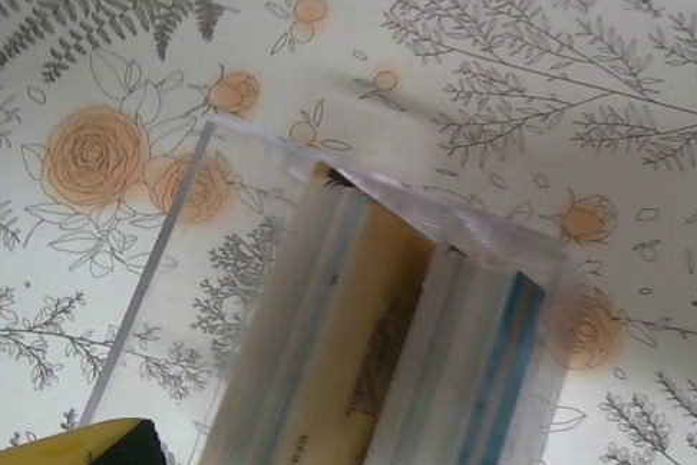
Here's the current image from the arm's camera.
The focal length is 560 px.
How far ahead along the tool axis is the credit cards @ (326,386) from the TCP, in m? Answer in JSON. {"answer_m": 0.034}
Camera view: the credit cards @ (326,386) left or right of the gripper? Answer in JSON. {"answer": "left"}
